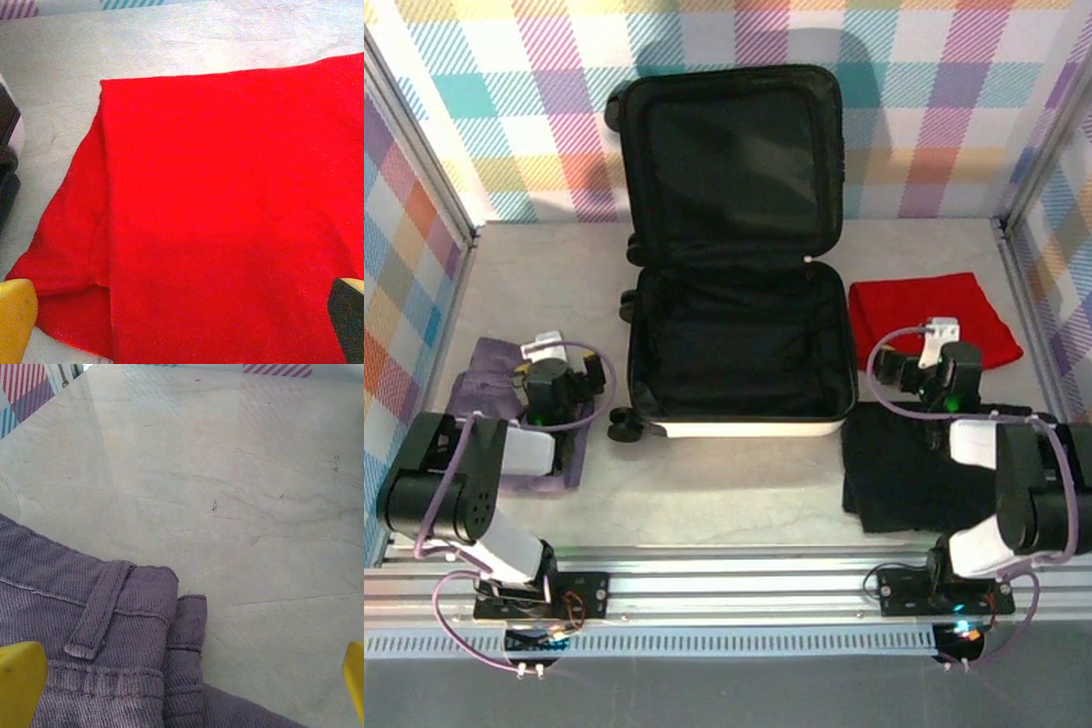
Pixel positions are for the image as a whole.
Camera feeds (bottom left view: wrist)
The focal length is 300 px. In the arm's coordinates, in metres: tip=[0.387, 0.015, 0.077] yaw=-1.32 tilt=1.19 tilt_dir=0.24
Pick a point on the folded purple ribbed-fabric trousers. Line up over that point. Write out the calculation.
Folded purple ribbed-fabric trousers: pixel (67, 614)
Going straight down, the gripper lands at: (193, 688)
Error right in the image ≈ -0.053 m
Error up in the image ≈ 0.027 m
Image right, in the arm's axes = (cos(yaw), sin(yaw)) = (cos(-1.32), sin(-1.32)) = (0.248, -0.969)
Image up, in the arm's axes = (-sin(yaw), cos(yaw)) = (0.969, 0.248)
Move = error right × image right + error up × image up = -0.053 × (0.248, -0.969) + 0.027 × (0.969, 0.248) = (0.013, 0.058) m
Goal = tip + move = (0.387, 0.015) + (0.013, 0.058) = (0.400, 0.073) m
Distance to move = √(0.013² + 0.058²) = 0.059 m
Already lined up (within 0.02 m)? 0.059 ≥ 0.02, so no
